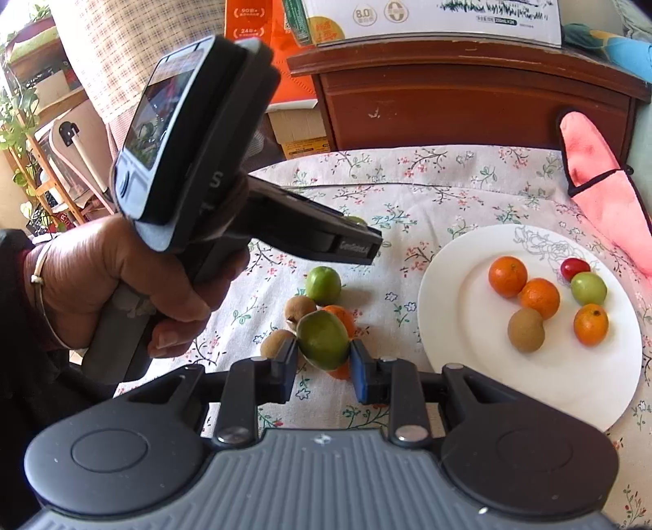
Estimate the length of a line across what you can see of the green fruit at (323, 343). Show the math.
Physical size ~ 2.9 cm
Edges: (316, 311), (330, 370)
Size in the image = sqrt((330 - 316)**2 + (370 - 311)**2) = 61 px
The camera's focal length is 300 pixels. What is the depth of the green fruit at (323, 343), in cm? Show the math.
Depth = focal length * physical size / size in the image = 300 * 2.9 / 61 = 14.3 cm
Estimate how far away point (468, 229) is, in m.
0.283
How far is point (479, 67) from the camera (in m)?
0.261
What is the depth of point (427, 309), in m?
0.213
